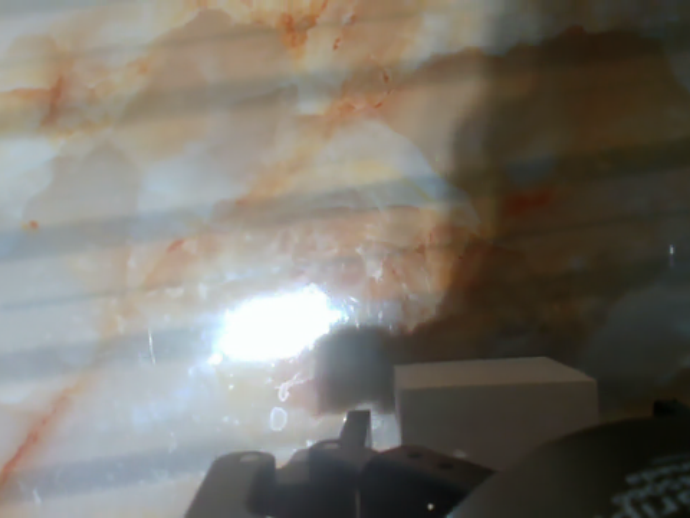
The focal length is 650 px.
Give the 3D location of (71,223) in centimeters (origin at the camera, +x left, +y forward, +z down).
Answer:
(10.2, 25.5, -1.3)

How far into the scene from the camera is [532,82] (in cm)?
24.8

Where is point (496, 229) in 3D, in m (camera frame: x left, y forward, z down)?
(-0.059, 0.249, -0.012)

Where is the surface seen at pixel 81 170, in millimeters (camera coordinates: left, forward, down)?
(99, 255, -33)

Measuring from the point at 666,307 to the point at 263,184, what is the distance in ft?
0.54

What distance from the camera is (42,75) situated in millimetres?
254

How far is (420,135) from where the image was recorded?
0.25 m

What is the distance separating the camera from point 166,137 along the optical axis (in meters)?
0.25

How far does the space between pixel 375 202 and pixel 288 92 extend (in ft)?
0.17

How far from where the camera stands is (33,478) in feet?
0.84

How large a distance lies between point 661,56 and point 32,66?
9.45 inches

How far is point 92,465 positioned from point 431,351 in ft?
0.45

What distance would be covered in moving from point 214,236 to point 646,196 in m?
0.17

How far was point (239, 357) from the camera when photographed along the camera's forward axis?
254mm

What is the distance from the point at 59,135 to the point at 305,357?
4.88 inches

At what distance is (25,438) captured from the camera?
257mm

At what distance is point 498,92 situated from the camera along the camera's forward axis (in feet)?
0.81

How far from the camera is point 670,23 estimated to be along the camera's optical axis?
0.806 feet
